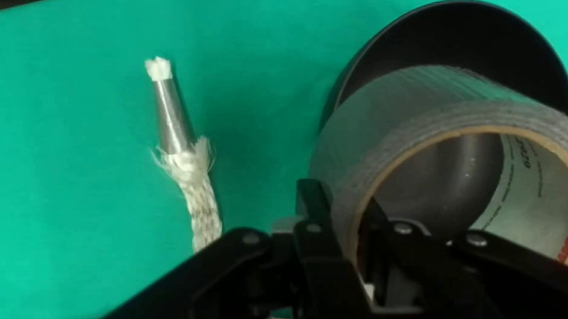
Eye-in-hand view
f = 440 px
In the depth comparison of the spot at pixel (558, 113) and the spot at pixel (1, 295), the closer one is the spot at pixel (558, 113).
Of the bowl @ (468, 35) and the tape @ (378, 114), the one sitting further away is the bowl.
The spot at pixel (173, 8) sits 28.8 centimetres from the camera.
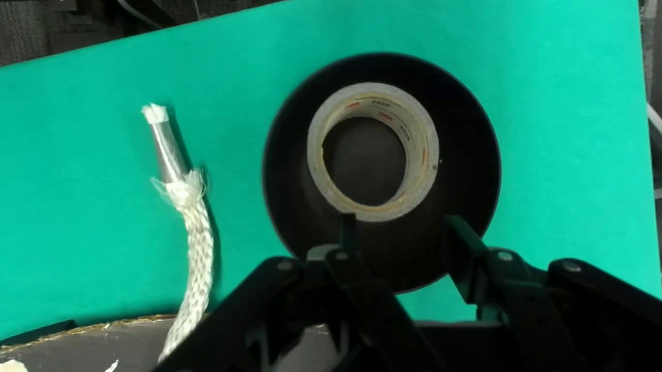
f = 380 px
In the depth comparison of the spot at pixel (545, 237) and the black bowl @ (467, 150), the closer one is the black bowl @ (467, 150).
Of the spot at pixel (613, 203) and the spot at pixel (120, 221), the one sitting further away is the spot at pixel (613, 203).
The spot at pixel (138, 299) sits 32.7 centimetres from the camera.
